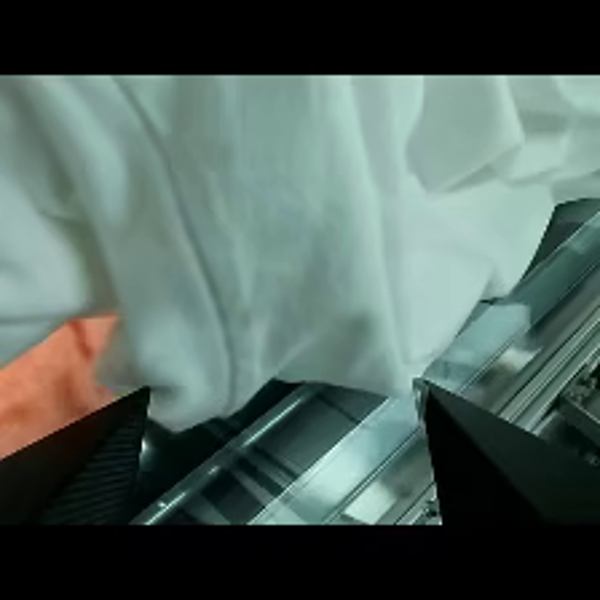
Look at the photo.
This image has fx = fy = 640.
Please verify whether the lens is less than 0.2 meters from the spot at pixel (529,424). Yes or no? no
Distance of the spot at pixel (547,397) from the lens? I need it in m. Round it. 0.42 meters
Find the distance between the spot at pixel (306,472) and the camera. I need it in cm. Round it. 29 centimeters
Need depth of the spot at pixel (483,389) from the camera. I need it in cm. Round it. 39 centimeters
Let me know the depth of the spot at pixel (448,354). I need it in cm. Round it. 34 centimeters
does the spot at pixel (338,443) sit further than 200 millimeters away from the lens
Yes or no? yes
